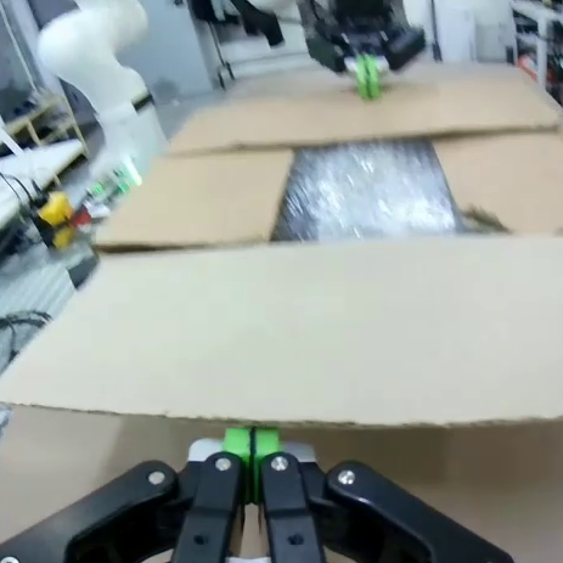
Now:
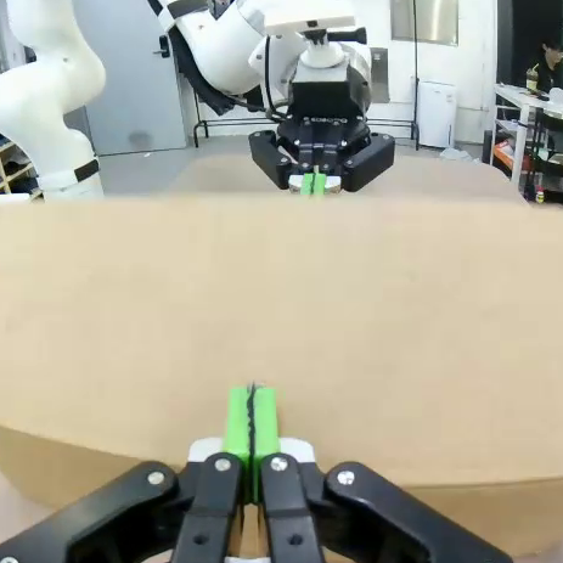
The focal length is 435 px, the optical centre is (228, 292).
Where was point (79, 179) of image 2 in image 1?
[138, 111]
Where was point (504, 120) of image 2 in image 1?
[523, 35]
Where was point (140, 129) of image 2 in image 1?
[165, 79]
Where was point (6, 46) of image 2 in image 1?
[18, 19]
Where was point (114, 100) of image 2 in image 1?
[135, 53]
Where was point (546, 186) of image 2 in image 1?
out of view
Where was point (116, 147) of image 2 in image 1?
hidden
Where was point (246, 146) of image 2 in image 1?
[272, 82]
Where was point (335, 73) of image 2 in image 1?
out of view
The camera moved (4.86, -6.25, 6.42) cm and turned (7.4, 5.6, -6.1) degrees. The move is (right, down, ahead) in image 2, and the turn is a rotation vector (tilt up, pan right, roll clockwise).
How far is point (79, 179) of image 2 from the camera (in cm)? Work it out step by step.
In image 1: (138, 111)
Lens distortion: too large to triangulate
Depth by eye ≈ 70.4 cm
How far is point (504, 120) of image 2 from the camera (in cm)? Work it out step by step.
In image 1: (523, 35)
Lens distortion: too large to triangulate
Depth by eye ≈ 243.8 cm
